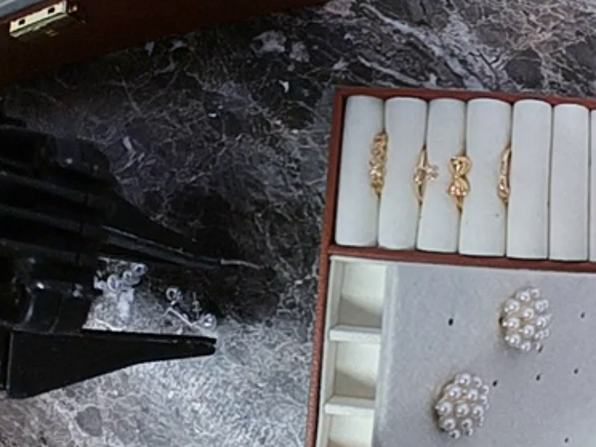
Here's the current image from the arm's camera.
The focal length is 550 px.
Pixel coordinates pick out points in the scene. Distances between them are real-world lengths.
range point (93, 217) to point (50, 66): 21.6 cm.
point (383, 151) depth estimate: 19.7 cm.
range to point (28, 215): 8.3 cm.
